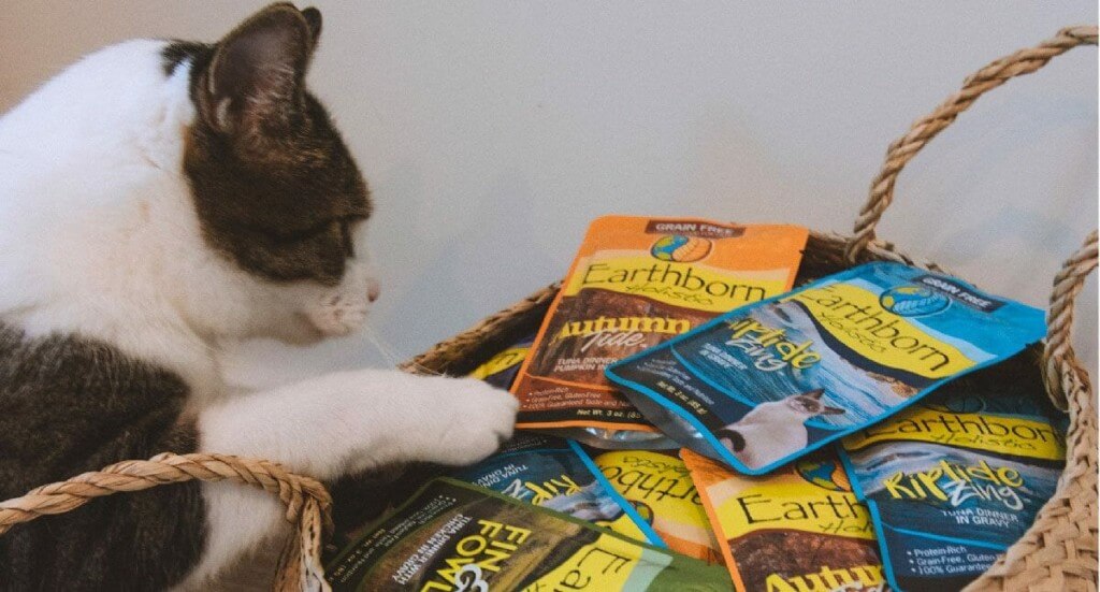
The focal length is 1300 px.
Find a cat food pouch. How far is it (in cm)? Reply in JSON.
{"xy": [822, 362], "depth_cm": 50.6}
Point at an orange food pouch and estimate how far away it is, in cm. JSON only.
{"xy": [641, 311], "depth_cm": 56.3}
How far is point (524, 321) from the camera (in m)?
0.61
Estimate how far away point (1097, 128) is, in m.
0.58
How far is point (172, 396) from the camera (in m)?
0.49
